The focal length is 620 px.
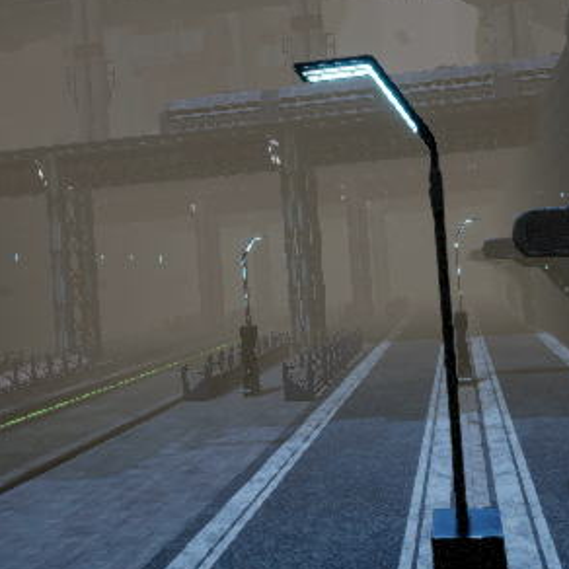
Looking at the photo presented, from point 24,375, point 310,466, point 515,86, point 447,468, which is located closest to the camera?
point 447,468

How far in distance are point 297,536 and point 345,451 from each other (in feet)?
15.2

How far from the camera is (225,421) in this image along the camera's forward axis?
760 inches

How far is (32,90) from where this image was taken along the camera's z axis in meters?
76.3

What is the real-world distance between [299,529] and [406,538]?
6.18ft

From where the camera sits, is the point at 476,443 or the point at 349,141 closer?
the point at 476,443

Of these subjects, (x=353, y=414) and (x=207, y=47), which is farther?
(x=207, y=47)

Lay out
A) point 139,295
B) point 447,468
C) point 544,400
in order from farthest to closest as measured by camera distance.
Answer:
point 139,295 > point 544,400 > point 447,468

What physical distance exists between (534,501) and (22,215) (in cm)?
5124

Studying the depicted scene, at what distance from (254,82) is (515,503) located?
185 feet

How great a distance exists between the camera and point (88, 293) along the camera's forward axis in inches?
1522

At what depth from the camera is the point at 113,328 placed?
219 ft

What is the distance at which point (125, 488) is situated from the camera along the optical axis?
46.1 ft

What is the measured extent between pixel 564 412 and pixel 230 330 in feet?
136

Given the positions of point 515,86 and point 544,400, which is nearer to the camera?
point 544,400

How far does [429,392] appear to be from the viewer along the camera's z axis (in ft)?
66.7

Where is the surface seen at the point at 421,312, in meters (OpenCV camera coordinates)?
(12.38, 2.41, 54.03)

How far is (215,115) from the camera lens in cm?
3341

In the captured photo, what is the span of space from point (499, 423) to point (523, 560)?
24.3ft

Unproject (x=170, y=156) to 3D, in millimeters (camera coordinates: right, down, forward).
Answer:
(-5876, -6966, 34504)

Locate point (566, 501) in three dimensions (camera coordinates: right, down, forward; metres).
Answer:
(4.87, 3.72, 10.31)

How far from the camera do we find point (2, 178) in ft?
122

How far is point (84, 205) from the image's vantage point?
3932 cm
